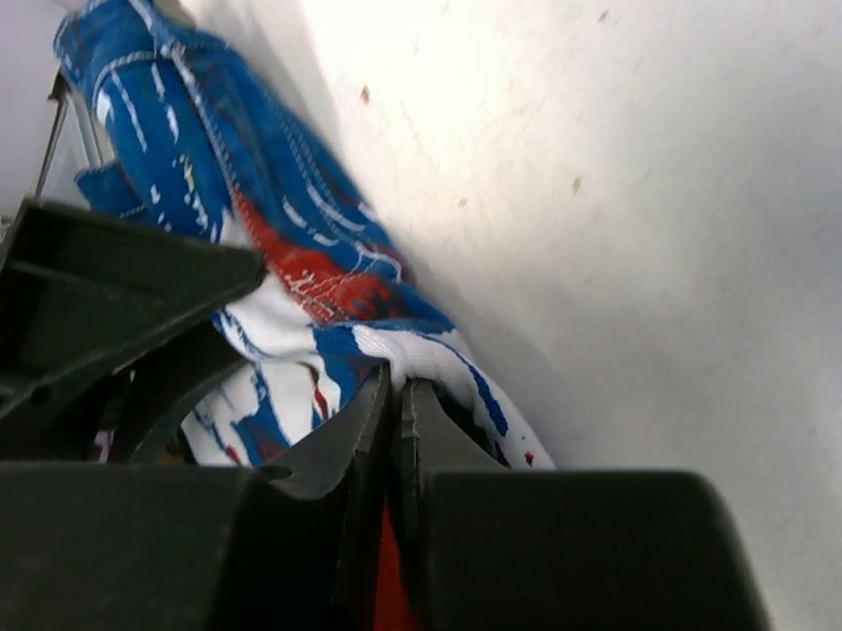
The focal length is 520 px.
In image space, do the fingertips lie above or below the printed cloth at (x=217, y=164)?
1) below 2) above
1)
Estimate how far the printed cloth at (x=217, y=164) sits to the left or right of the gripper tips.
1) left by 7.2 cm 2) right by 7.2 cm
1)
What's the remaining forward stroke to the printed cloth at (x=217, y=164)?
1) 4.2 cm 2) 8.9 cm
2)
